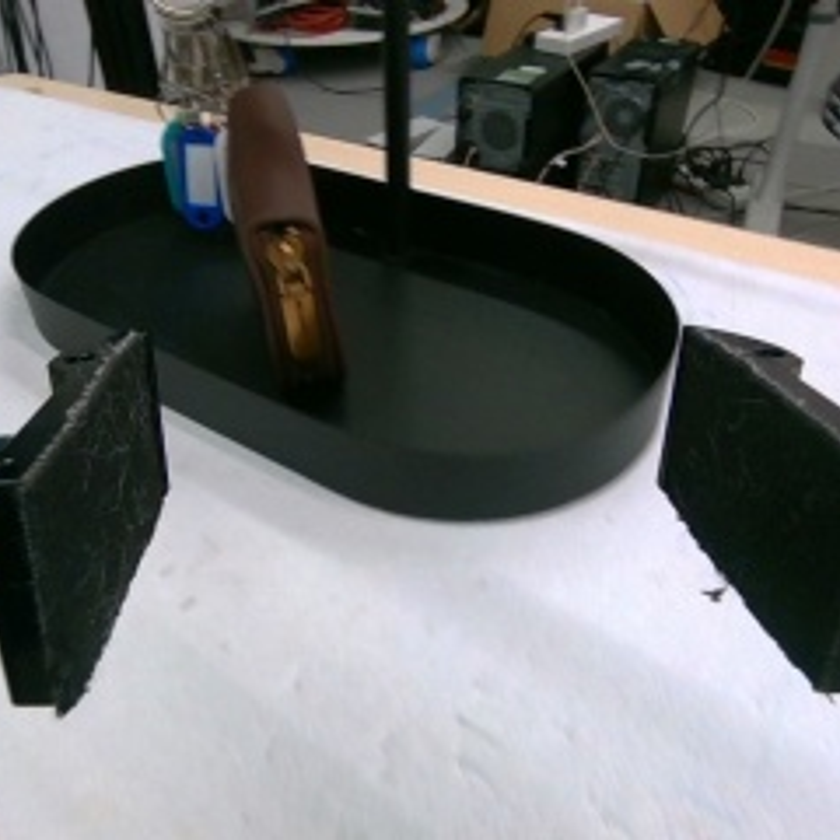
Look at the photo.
point-to-point distance the black oval tray at <509, 327>–the brown pouch at <274, 201>: 12.6 cm
the brown pouch at <274, 201> width, estimated: 2.4 cm
longest extent of the brown pouch at <274, 201>: 10.9 cm
